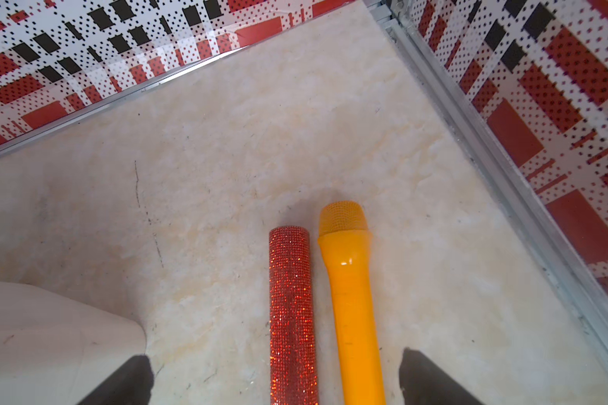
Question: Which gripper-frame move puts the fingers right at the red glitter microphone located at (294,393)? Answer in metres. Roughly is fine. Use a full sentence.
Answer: Relative to the jaws and in their own frame, the red glitter microphone is 0.02 m to the right, 0.11 m down and 0.07 m forward.

